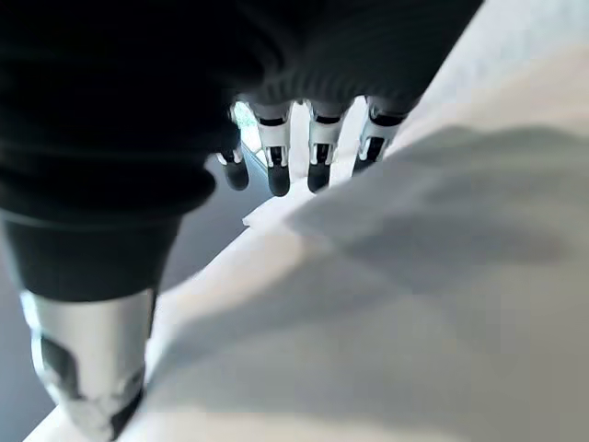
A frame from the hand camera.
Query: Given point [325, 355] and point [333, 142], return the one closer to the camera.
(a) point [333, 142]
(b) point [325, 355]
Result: (b) point [325, 355]
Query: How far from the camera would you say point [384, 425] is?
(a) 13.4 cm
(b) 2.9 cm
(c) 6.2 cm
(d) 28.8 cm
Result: (c) 6.2 cm
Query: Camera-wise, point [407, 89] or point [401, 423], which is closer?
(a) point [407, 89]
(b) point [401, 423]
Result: (b) point [401, 423]
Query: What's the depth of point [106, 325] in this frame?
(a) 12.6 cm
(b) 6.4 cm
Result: (b) 6.4 cm
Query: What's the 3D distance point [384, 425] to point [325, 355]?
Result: 2.0 cm.
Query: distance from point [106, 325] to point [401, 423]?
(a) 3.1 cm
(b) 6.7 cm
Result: (b) 6.7 cm
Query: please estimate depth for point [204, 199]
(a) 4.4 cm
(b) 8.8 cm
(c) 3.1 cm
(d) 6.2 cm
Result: (d) 6.2 cm
